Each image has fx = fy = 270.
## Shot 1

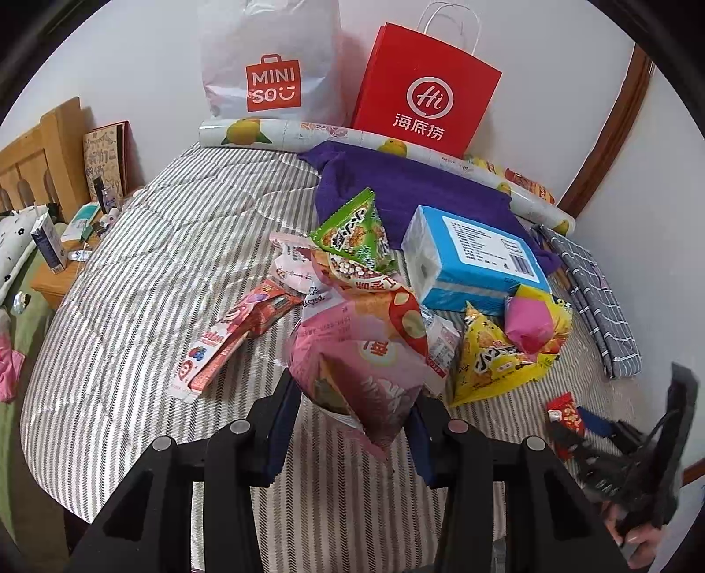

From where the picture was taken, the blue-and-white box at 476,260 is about 8.5 inches away.
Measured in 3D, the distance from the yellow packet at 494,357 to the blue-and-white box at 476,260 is 3.5 inches.
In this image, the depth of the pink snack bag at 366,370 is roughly 3.2 inches.
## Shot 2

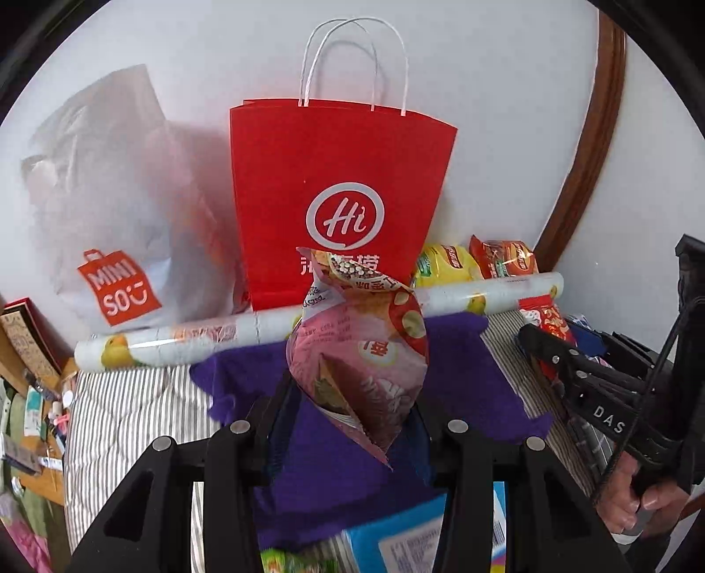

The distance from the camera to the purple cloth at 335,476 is 9.0 inches.
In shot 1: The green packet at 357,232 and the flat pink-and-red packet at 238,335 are 4.9 inches apart.
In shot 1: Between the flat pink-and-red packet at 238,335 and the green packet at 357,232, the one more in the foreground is the flat pink-and-red packet.
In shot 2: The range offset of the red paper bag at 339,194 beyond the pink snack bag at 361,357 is 6.8 inches.
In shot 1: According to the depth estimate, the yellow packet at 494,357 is 6.8 inches from the camera.
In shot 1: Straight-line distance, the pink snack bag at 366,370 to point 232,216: 10.0 inches.
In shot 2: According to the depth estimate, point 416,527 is 6.0 inches from the camera.
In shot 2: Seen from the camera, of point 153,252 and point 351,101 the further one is point 351,101.
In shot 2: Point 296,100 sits 10.1 inches from the camera.
